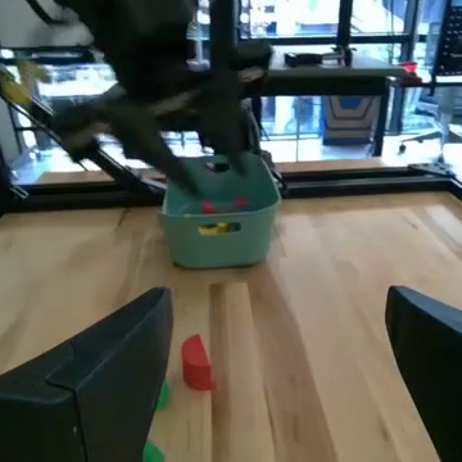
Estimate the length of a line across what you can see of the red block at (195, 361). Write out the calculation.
Actual size ≈ 4.3 cm
Endpoints: (193, 337), (199, 389)
Apparent size = √((199 − 193)² + (389 − 337)²) = 52 px
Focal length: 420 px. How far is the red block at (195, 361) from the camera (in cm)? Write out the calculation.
Distance from the camera = focal length × actual size / apparent size = 420 × 4.3 / 52 = 34.7 cm
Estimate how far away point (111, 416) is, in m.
0.07
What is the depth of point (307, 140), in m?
3.57
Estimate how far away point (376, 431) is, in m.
0.31
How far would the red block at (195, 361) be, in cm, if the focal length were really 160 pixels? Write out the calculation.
Distance from the camera = focal length × actual size / apparent size = 160 × 4.3 / 52 = 13.2 cm
